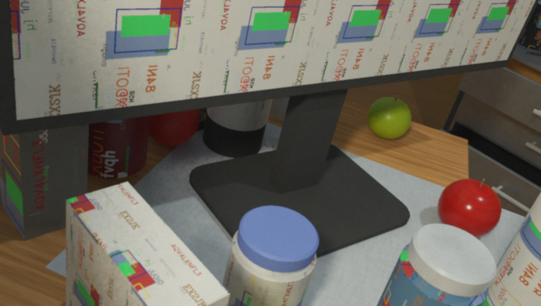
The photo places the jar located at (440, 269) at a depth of 33 cm.
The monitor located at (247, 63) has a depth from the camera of 45 cm.
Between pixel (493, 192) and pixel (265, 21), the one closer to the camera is pixel (265, 21).
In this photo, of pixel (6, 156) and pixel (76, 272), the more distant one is pixel (6, 156).
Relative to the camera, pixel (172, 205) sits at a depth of 56 cm.
